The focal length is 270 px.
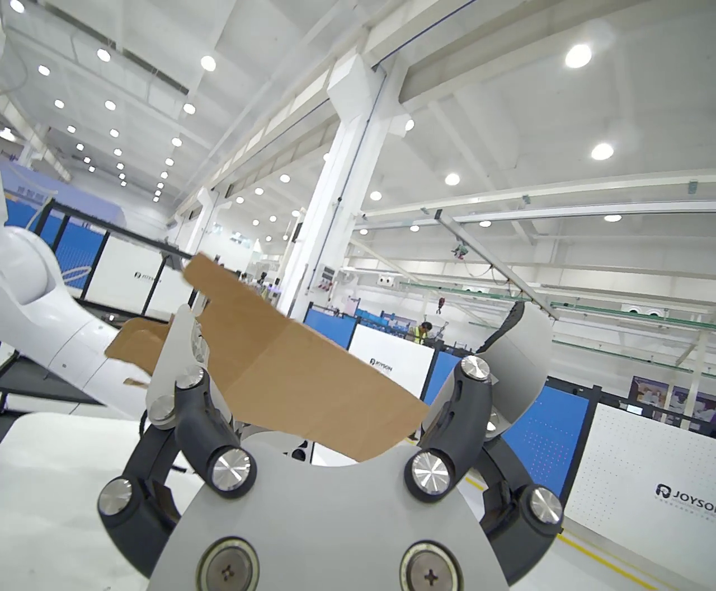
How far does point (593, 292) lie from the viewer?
14.138 feet

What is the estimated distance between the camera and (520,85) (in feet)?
9.141

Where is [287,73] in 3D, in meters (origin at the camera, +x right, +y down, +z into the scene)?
(-0.796, -3.144, 3.884)

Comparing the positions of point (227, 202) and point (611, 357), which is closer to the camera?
point (611, 357)

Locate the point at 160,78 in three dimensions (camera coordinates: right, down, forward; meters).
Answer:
(-3.076, -3.594, 4.475)

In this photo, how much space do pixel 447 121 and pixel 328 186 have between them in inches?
70.74

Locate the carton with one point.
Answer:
(305, 381)

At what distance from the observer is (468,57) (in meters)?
2.689

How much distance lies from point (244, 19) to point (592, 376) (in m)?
7.113

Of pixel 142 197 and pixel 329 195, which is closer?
pixel 329 195

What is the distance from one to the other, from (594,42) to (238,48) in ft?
13.814

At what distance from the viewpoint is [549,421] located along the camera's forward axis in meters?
2.051

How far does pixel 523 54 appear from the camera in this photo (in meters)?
2.314

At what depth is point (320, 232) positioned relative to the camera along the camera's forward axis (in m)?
3.662

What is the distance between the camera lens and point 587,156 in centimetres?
327.7

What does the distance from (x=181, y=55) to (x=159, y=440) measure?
573.8 centimetres

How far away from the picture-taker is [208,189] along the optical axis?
6.454 metres

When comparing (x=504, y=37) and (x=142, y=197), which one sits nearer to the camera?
(x=504, y=37)
